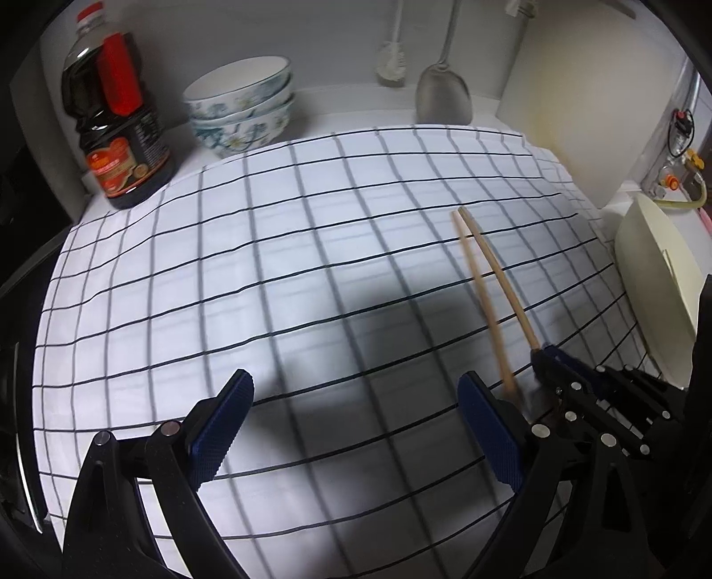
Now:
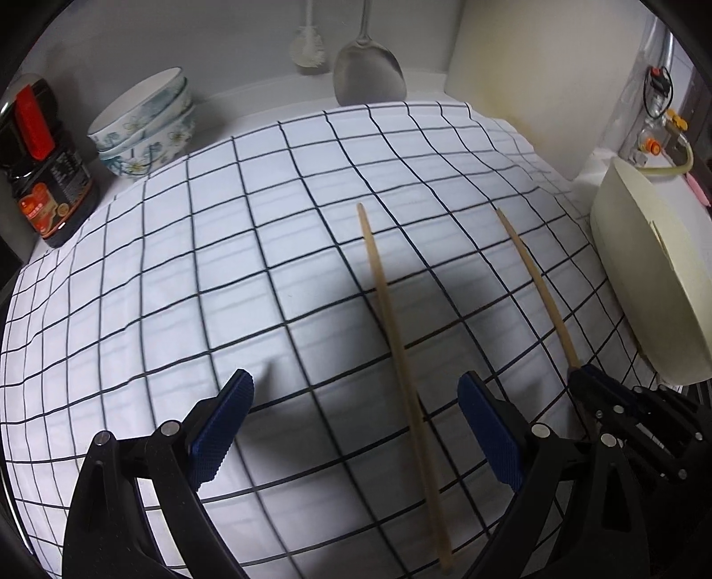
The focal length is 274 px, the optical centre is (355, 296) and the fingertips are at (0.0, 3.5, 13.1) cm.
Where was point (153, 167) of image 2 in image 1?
[252, 145]
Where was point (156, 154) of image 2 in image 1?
[260, 134]
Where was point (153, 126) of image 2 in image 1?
[263, 107]
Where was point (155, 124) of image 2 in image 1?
[264, 106]
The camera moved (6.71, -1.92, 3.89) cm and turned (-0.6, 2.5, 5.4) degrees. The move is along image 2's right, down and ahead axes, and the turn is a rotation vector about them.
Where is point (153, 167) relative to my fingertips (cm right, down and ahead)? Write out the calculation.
In image 1: (252, 145)
Lens distortion: too large to triangulate
Depth ≈ 19.0 cm
Right of the camera ≈ -19.7 cm
Down from the camera ≈ -12.7 cm
Offset = (right, down, depth) - fingertips = (-19.7, -12.7, 19.0) - (0.0, 3.5, 13.1) = (-19.7, -16.2, 5.9) cm
Between the fingers? no
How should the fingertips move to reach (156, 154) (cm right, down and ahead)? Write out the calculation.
In image 1: (260, 134)
Lens distortion: too large to triangulate
Depth ≈ 18.1 cm
Right of the camera ≈ -18.8 cm
Down from the camera ≈ -13.4 cm
Offset = (right, down, depth) - fingertips = (-18.8, -13.4, 18.1) - (0.0, 3.5, 13.1) = (-18.8, -16.9, 5.0) cm
Between the fingers? no
